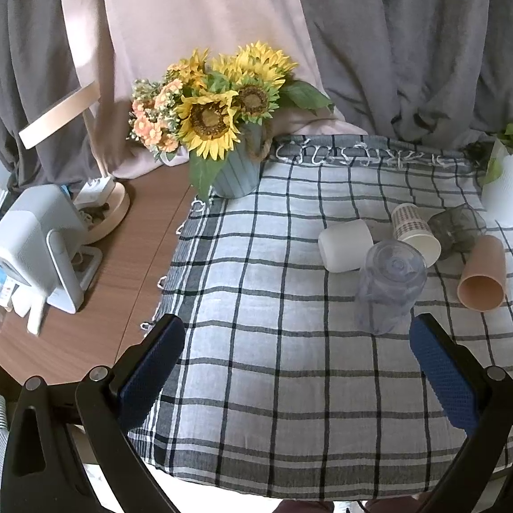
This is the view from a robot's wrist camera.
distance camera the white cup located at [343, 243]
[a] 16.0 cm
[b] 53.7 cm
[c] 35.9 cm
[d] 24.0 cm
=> [c]
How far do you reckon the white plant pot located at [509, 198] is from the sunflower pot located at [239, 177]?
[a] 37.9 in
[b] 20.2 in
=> [b]
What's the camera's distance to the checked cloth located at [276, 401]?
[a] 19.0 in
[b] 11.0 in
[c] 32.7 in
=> [b]
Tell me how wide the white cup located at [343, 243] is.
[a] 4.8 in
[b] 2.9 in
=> [b]
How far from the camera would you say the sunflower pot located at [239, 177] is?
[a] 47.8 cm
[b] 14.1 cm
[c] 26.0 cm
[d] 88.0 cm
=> [a]
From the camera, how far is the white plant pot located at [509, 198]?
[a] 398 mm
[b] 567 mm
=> [a]
